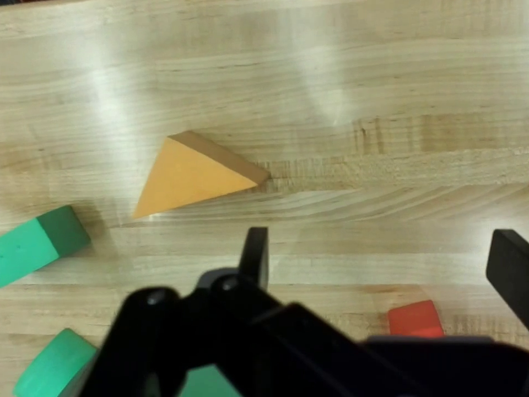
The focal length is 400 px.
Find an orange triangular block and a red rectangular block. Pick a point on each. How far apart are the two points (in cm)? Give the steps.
Orange triangular block: at (195, 177), depth ≈ 28.4 cm
Red rectangular block: at (415, 318), depth ≈ 30.8 cm
Difference across the image ≈ 19.3 cm
Depth difference = 30.8 - 28.4 = 2.4 cm
Distance = √(difference across the image² + depth difference²) = √(19.3² + 2.4²) = 19.4 cm
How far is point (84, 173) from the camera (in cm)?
33.9
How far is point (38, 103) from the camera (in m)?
0.329
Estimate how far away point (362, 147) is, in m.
0.300
